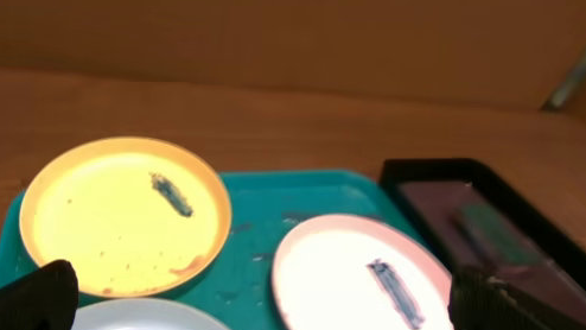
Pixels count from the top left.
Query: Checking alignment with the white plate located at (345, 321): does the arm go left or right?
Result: right
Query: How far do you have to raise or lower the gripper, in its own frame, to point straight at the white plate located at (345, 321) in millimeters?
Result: 217 mm down
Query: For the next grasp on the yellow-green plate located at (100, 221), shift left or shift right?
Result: left
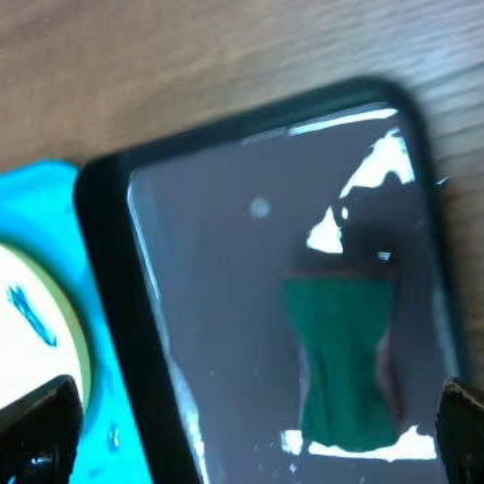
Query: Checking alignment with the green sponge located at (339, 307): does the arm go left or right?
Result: right
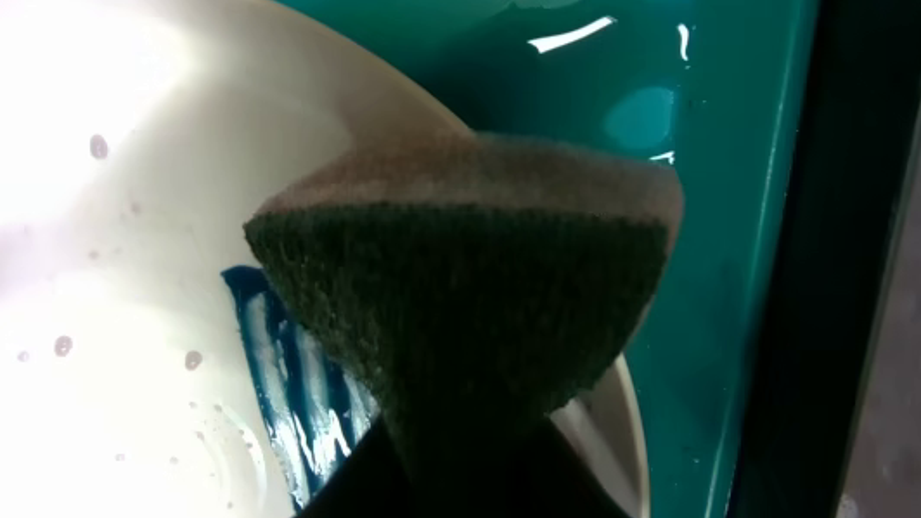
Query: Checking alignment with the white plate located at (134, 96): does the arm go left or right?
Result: left
